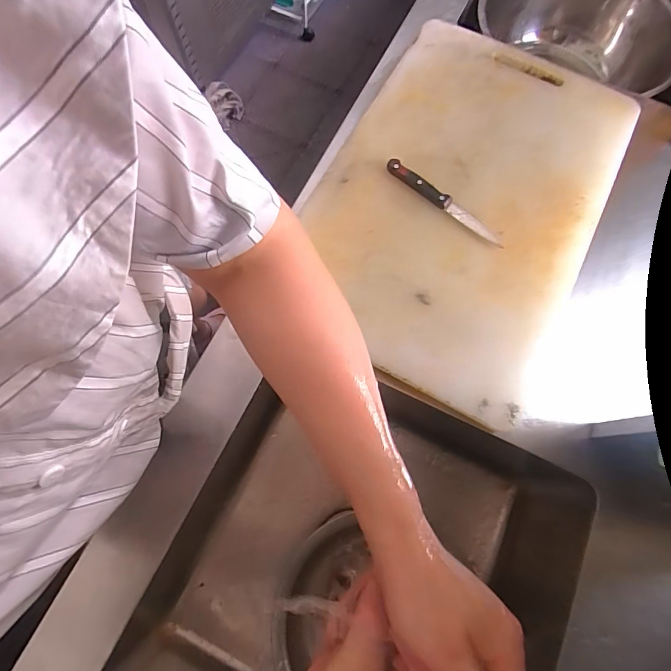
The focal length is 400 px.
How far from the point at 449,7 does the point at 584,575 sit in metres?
0.84

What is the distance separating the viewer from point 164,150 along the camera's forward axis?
16.7cm

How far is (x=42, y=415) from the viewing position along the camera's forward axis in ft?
0.48

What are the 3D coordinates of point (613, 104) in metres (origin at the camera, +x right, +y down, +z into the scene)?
(0.397, -0.329, 0.577)

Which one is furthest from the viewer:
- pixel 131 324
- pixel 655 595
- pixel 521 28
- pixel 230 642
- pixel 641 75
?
pixel 521 28

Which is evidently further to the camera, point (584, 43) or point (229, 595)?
point (584, 43)

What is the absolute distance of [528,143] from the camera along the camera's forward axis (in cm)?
55.8

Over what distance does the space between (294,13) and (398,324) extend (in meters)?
1.76

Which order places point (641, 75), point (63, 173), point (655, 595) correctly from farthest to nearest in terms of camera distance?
point (641, 75), point (655, 595), point (63, 173)

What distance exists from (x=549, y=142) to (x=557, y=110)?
61 millimetres

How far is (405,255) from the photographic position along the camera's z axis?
498 mm

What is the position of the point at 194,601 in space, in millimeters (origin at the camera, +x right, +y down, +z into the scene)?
(-200, 378, 574)

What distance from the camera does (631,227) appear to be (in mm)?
568

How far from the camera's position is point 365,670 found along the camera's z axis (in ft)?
0.79

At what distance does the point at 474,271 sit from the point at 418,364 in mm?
137

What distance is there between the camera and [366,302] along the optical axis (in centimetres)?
48.8

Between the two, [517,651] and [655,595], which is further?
[655,595]

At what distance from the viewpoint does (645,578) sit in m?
0.42

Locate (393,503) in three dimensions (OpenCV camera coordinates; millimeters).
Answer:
(34, 99, 238)

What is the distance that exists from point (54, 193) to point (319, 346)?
0.510 feet

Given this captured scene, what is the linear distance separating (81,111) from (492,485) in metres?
0.68

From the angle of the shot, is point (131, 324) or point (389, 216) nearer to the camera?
point (131, 324)

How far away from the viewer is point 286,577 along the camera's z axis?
20.85 inches
